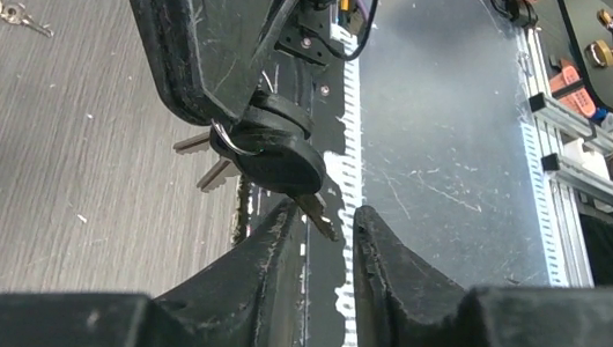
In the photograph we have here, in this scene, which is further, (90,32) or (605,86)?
(605,86)

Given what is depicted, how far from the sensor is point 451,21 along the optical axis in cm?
75.4

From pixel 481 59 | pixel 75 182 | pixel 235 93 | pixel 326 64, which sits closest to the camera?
pixel 235 93

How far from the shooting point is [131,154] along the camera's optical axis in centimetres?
39.0

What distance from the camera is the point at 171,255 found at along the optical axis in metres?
0.383

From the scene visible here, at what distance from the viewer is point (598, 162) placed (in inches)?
35.50

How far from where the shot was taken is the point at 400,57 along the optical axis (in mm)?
641

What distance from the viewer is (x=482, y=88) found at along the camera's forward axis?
2.431 ft

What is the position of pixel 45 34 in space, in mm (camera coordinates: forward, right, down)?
(380, -196, -105)

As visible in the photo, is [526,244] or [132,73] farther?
[526,244]

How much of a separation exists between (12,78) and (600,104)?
1.143m

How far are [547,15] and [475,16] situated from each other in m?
0.399

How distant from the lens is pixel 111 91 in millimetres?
397

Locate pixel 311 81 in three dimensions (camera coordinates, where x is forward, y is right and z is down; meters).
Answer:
(0.530, 0.006, -0.098)

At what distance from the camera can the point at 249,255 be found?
10.0 cm

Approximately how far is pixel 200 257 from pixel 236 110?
313 millimetres

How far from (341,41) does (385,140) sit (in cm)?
12.9

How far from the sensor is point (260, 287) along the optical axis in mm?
84

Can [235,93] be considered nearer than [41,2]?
Yes

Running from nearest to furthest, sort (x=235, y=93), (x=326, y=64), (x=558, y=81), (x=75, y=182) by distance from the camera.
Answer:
(x=235, y=93) < (x=75, y=182) < (x=326, y=64) < (x=558, y=81)

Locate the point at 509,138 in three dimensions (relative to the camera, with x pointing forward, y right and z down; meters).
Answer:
(0.737, 0.306, -0.053)

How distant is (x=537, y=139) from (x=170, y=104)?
0.801 metres

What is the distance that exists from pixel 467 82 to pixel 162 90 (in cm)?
68.7
